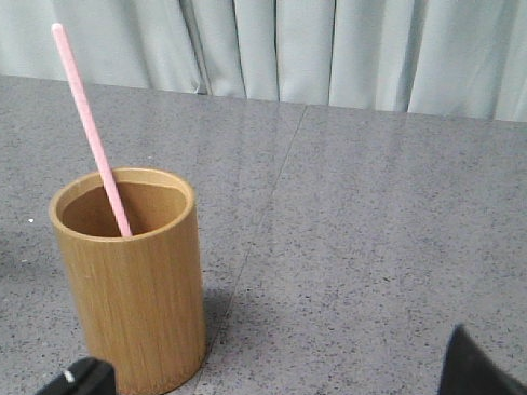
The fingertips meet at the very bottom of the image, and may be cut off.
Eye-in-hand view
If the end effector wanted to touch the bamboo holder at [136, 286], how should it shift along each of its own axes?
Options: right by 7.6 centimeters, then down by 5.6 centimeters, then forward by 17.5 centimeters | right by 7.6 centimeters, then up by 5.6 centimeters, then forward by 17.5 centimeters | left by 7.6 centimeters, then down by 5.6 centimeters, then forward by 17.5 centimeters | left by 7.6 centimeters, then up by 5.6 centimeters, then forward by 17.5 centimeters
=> left by 7.6 centimeters, then down by 5.6 centimeters, then forward by 17.5 centimeters
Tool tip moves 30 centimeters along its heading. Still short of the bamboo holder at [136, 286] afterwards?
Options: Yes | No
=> No
